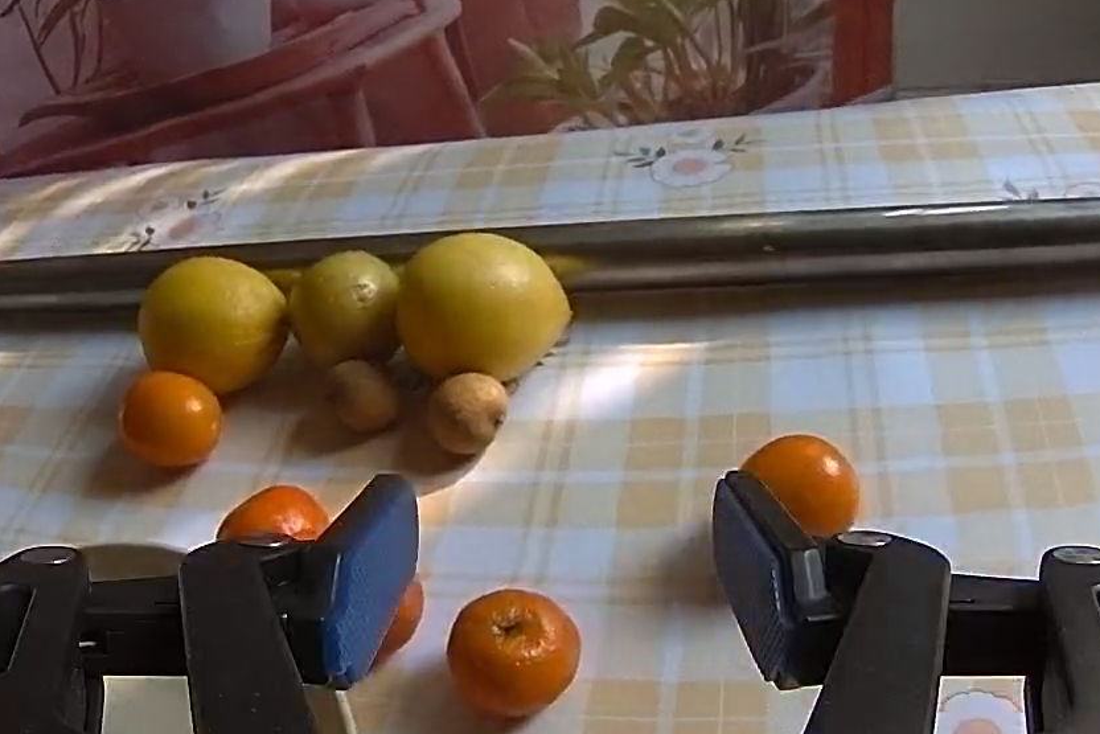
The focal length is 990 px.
the mandarin width estimate - 3.6 centimetres.
the mandarin distance from viewpoint - 24.3 centimetres.
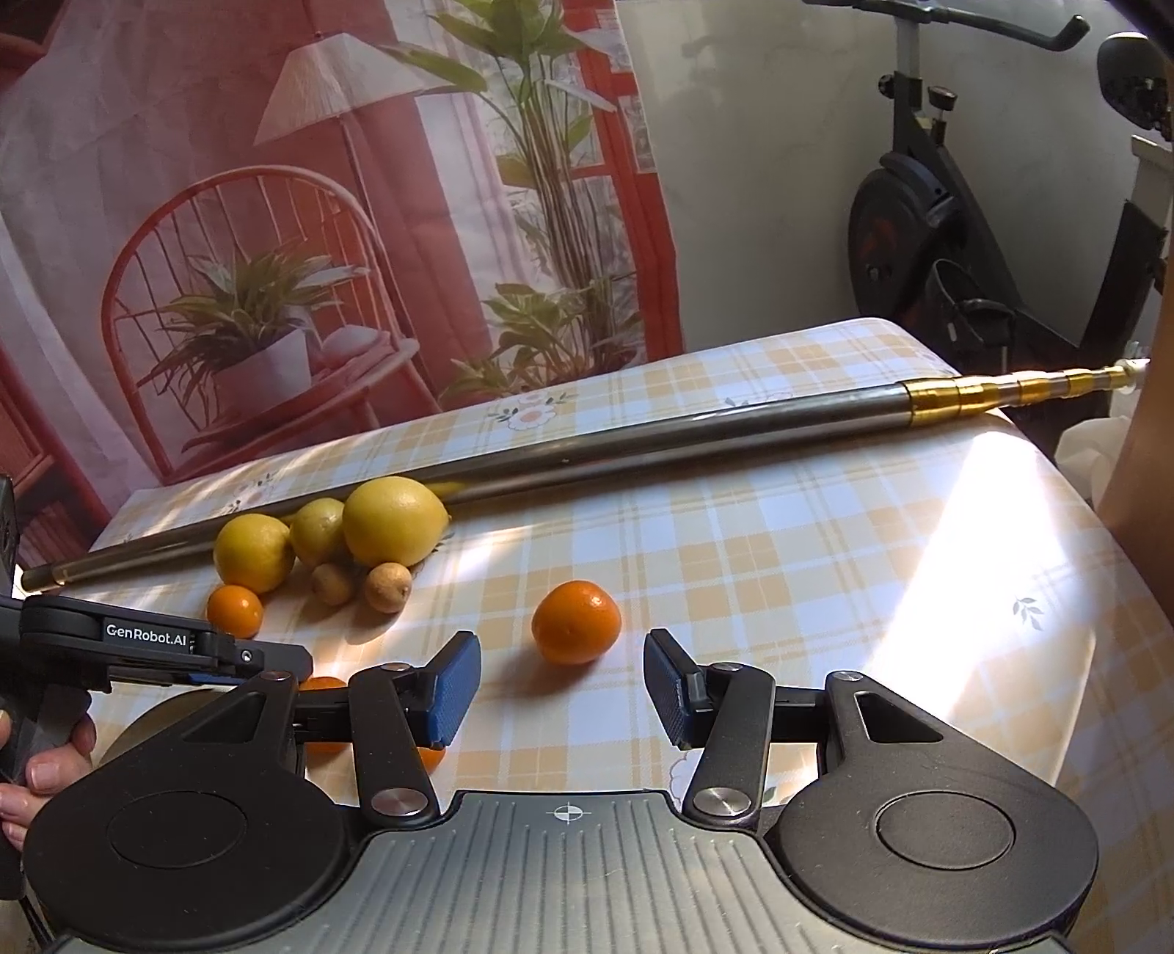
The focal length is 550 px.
the loose orange width estimate - 3.9 centimetres.
the loose orange distance from viewpoint - 22.6 centimetres.
